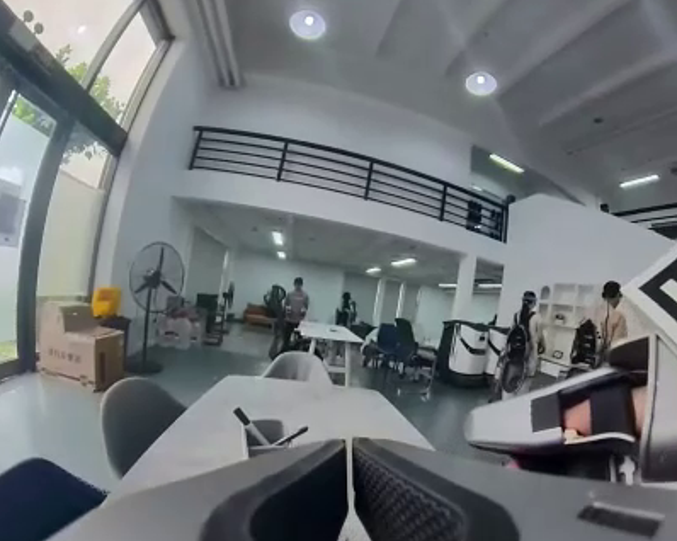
Locate any container and estimate the distance from the camera (m).
Answer: (266, 434), 0.45 m
